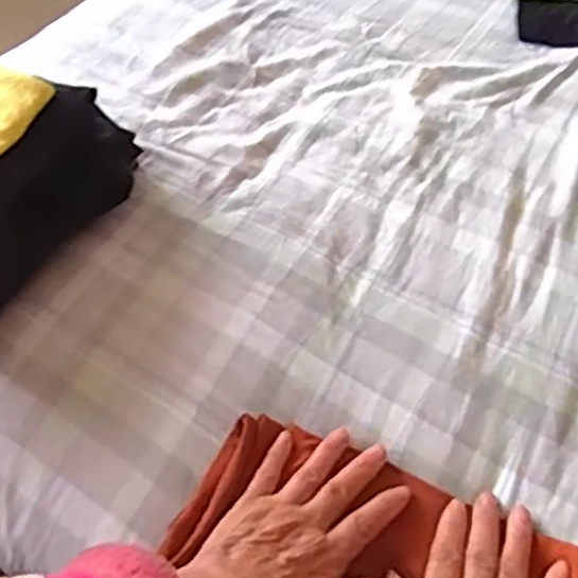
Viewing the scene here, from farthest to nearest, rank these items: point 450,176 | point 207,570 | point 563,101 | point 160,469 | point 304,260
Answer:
point 563,101 > point 450,176 > point 304,260 > point 160,469 > point 207,570

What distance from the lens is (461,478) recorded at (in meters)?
0.575

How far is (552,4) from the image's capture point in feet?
3.124

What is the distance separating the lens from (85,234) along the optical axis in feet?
2.314

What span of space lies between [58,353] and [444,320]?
31.4 centimetres

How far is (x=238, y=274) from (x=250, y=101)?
26.2 centimetres

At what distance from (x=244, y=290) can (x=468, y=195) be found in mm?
237

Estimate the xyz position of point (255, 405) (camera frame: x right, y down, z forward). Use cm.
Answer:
(-2.7, 8.6, 60.3)

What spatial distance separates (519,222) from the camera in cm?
70.5

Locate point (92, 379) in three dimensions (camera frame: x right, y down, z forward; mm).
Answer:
(-156, 69, 615)

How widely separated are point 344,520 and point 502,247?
0.279m

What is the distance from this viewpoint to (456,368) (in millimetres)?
611

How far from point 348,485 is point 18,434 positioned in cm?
24.7

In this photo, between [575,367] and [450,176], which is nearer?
[575,367]

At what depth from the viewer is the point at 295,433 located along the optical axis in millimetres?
587

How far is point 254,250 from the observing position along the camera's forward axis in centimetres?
68.2

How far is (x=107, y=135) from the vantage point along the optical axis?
70.0 cm

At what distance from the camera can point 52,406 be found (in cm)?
60.2

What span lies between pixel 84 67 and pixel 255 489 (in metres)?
0.554

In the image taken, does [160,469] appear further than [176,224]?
No

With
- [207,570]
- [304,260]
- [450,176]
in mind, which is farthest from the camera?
[450,176]

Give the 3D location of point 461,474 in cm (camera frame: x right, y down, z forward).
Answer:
(12.1, 12.7, 57.6)

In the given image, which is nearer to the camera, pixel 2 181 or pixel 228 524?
pixel 228 524
